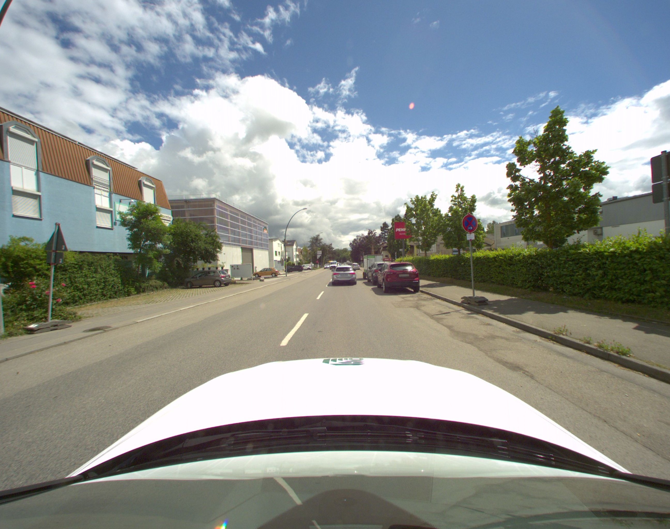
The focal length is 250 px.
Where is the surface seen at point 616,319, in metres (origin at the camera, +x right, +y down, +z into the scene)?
(5.95, 1.20, 5.38)

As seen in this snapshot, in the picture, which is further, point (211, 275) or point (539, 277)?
point (211, 275)

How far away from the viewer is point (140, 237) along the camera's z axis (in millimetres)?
18860

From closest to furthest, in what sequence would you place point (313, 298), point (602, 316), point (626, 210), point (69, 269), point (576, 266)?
point (602, 316)
point (576, 266)
point (313, 298)
point (69, 269)
point (626, 210)

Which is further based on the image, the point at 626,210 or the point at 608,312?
the point at 626,210

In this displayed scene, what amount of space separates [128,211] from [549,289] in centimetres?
2944

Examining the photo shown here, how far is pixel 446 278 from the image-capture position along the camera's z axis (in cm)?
1689

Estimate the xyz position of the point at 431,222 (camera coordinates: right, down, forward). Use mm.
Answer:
(7519, -3307, 20441)

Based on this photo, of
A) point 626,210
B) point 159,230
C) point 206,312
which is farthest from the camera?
point 626,210

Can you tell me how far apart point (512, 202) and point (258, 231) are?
175 feet

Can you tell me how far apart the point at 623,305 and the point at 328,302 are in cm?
841

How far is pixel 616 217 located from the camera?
3831 centimetres

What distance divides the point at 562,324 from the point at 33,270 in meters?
21.0

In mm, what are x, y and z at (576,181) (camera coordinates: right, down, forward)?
(7019, -2384, 7448)

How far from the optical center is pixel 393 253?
43.0 m

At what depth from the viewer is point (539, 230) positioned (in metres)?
8.44

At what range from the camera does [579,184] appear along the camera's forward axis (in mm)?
8322

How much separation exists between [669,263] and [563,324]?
2860mm

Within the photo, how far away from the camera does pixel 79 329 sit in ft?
23.4

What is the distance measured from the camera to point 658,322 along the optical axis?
16.5ft

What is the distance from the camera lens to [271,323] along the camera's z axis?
673cm

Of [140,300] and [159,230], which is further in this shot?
[159,230]

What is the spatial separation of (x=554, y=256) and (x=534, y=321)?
382cm
